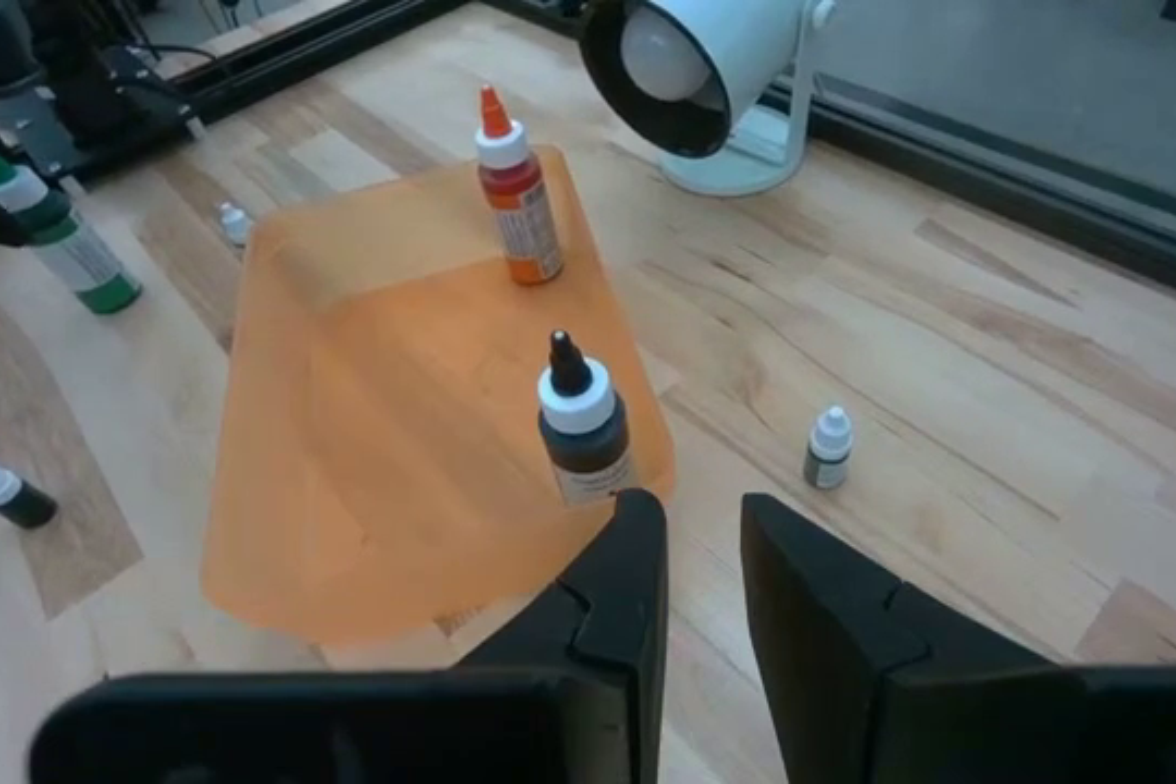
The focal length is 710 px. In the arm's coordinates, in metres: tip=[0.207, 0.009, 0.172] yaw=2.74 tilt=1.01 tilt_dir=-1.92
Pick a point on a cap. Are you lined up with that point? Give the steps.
Cap: pixel (830, 443)
Spot straight below the gripper: (707, 765)
Gap right in the picture ≈ 0.062 m
Gap up in the picture ≈ 0.123 m
Picture right, in the arm's axes = (cos(yaw), sin(yaw)) = (cos(2.74), sin(2.74)) = (-0.920, 0.391)
Picture up, in the arm's axes = (-sin(yaw), cos(yaw)) = (-0.391, -0.920)
Move = gap right × picture right + gap up × picture up = 0.062 × (-0.920, 0.391) + 0.123 × (-0.391, -0.920) = (-0.105, -0.089) m
New position = tip + move = (0.207, 0.009) + (-0.105, -0.089) = (0.102, -0.080) m
Distance to move = √((-0.105)² + (-0.089)²) = 0.138 m
Lined up (within 0.02 m)? 0.138 ≥ 0.02, so no
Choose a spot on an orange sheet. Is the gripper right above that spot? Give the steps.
Orange sheet: pixel (388, 521)
Spot straight below the gripper: (707, 765)
Gap right in the picture ≈ -0.151 m
Gap up in the picture ≈ 0.113 m
Picture right, in the arm's axes = (cos(yaw), sin(yaw)) = (cos(2.74), sin(2.74)) = (-0.920, 0.391)
Picture up, in the arm's axes = (-sin(yaw), cos(yaw)) = (-0.391, -0.920)
Move = gap right × picture right + gap up × picture up = -0.151 × (-0.920, 0.391) + 0.113 × (-0.391, -0.920) = (0.095, -0.163) m
New position = tip + move = (0.207, 0.009) + (0.095, -0.163) = (0.302, -0.154) m
Distance to move = √(0.095² + (-0.163)²) = 0.189 m
Lined up (within 0.02 m)? 0.189 ≥ 0.02, so no
